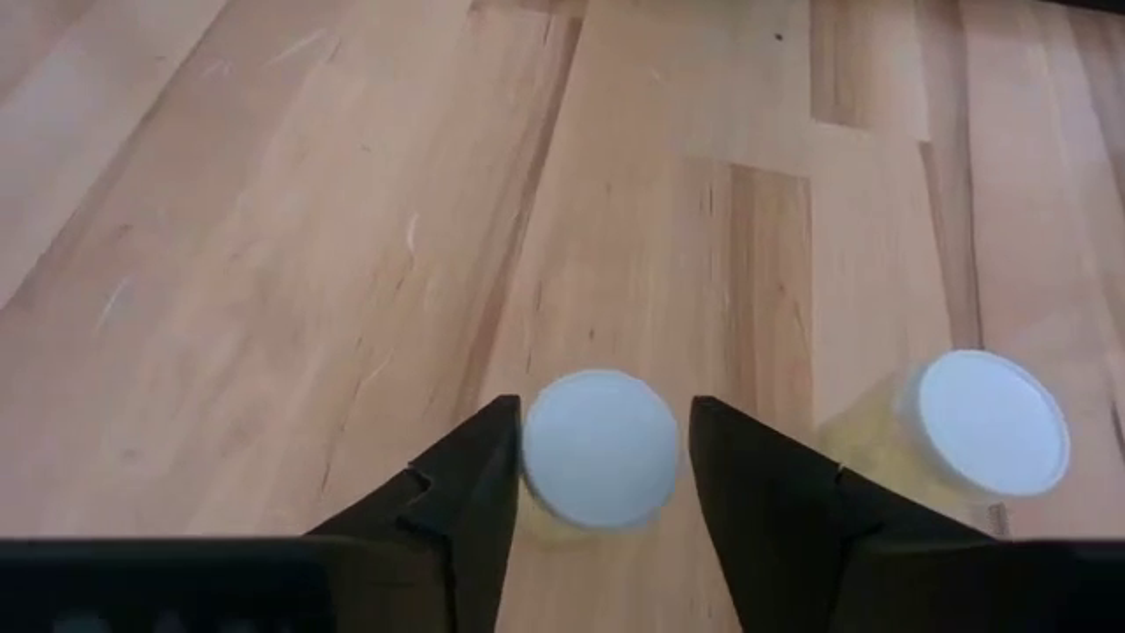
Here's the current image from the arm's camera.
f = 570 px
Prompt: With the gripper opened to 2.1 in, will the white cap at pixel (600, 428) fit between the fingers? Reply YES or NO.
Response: YES.

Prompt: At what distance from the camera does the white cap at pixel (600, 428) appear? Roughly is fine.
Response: 9 cm.

